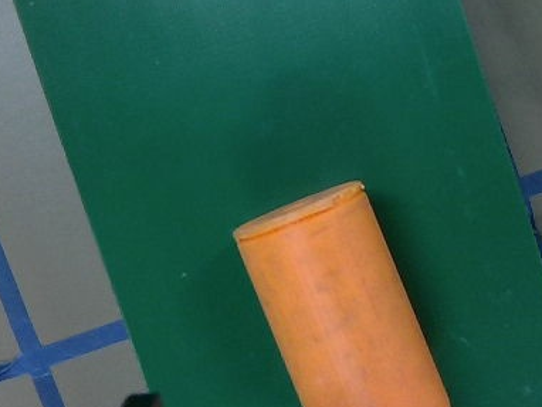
What depth would a depth sensor at the camera report for pixel x=314, y=277 in cm? Answer in JSON.
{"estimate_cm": 19.7}

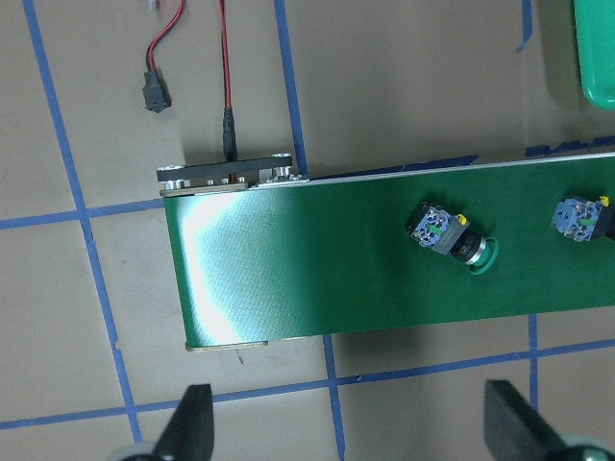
What depth would a depth sensor at the camera report for pixel x=106, y=367 in cm? Answer in JSON.
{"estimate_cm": 51.3}

